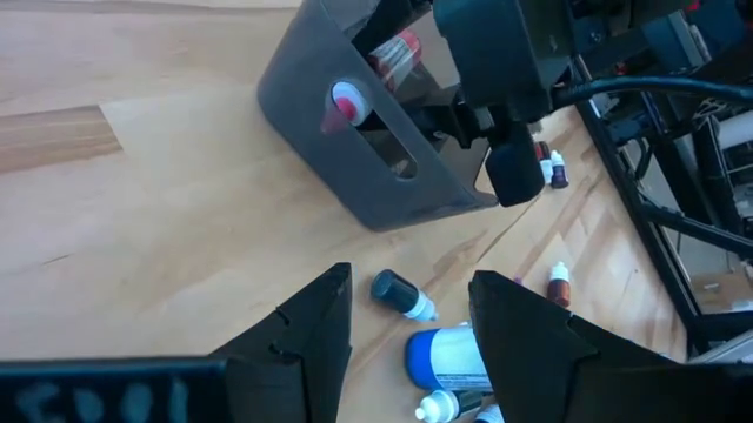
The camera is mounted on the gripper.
> Hey, how wide's the small dark-capped bottle located at (400,293)?
1.9 centimetres
> The desk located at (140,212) or the larger white-and-blue bottle located at (453,360), farther from camera?
the larger white-and-blue bottle
> For the log: distance between the desk and the pink-tipped bottle located at (345,105)?
10.1 centimetres
> The small dark-capped bottle located at (400,293) or the pink-tipped bottle located at (345,105), farther from camera?
the small dark-capped bottle
